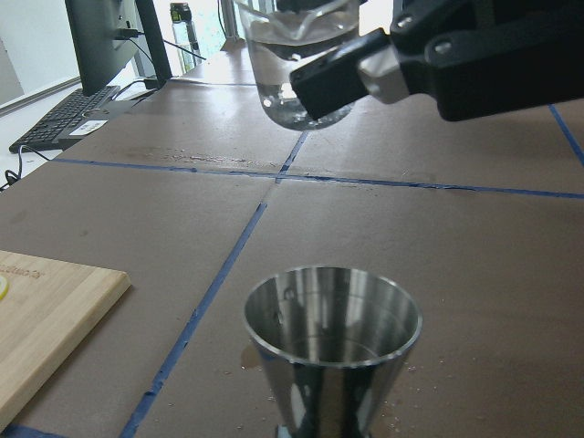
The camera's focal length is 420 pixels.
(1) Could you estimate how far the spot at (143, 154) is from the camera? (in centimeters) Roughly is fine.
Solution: 69
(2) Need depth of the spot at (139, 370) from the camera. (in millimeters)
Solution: 344
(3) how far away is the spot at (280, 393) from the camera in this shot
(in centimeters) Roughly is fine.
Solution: 19
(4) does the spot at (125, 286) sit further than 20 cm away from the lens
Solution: yes
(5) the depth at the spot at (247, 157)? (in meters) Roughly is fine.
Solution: 0.66
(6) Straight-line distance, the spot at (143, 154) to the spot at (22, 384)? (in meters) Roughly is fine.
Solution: 0.44
